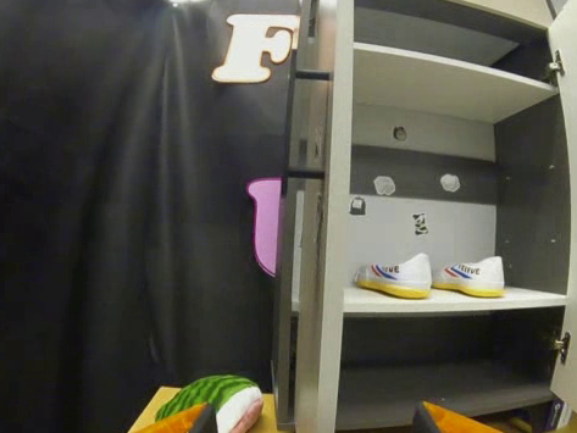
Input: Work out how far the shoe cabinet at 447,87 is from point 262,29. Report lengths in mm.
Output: around 706 mm
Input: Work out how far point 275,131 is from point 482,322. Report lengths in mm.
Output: around 791 mm
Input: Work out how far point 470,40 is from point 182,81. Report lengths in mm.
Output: around 800 mm
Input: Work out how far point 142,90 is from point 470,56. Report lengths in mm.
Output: around 876 mm
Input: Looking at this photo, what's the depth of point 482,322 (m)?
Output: around 0.780 m
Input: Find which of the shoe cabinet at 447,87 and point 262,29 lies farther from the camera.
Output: point 262,29
